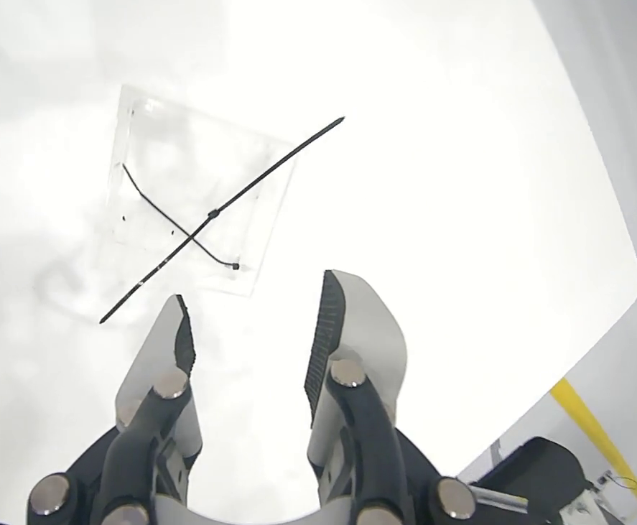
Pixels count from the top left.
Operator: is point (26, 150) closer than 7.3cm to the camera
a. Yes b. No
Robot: b
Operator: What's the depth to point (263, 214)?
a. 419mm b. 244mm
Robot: b
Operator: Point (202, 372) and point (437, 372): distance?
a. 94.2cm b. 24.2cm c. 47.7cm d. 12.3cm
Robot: b
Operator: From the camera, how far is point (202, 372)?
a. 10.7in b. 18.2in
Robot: a
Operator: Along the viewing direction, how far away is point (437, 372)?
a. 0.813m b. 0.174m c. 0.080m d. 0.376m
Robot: d
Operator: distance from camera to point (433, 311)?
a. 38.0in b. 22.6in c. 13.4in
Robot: c
